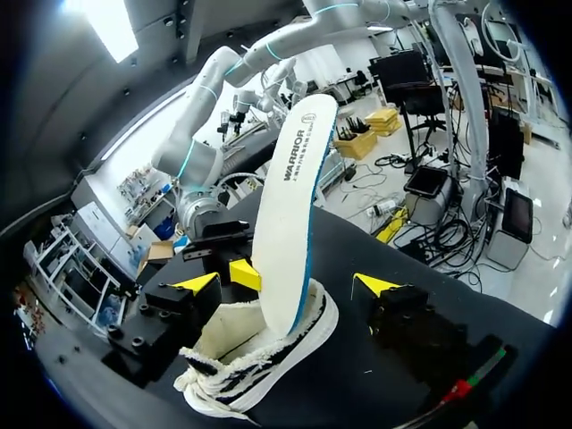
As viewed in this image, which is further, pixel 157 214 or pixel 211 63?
pixel 157 214

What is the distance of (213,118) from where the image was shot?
137.84 inches

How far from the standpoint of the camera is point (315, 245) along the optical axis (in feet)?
1.06

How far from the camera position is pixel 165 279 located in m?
0.51

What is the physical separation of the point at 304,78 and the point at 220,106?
2.73 metres

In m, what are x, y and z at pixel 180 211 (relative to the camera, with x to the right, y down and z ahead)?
(-0.220, 0.003, 0.346)

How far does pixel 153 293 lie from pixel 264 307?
131mm

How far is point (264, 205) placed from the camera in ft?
0.60

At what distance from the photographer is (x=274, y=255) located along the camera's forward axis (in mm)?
163

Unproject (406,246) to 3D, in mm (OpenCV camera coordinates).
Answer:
(629, 192, 851)

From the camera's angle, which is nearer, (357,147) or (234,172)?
(234,172)

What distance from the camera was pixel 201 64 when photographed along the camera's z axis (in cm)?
319.6

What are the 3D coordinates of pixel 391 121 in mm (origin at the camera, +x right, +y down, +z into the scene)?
(1432, -1225, 2136)

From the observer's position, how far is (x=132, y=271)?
8.937 ft

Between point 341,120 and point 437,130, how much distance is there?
1.40 metres

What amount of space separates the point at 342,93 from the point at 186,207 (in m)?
5.96

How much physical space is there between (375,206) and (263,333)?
1.33 metres

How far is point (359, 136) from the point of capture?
6.456ft

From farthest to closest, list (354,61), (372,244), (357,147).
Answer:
(354,61), (357,147), (372,244)

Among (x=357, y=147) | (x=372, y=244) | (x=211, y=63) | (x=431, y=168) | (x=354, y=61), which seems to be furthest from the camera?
(x=354, y=61)

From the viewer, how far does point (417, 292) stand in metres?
0.06

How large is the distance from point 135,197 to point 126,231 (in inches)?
33.76
